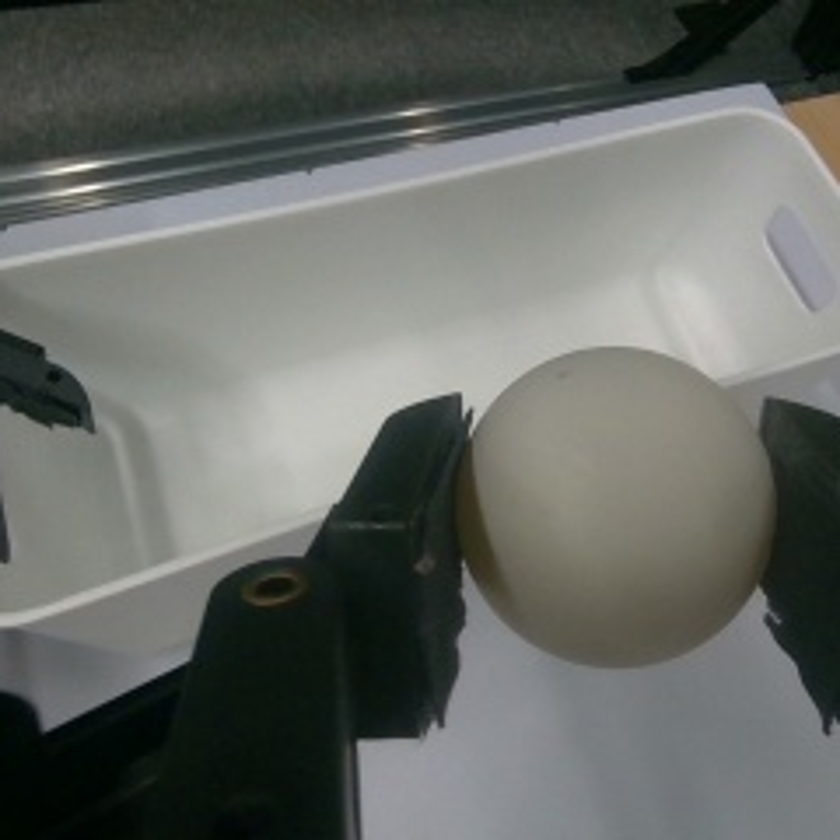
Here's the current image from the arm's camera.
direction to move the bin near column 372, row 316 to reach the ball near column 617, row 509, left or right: right
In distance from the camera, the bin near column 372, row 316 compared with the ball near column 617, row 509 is farther.
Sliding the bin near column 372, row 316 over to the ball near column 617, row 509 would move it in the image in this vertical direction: down.
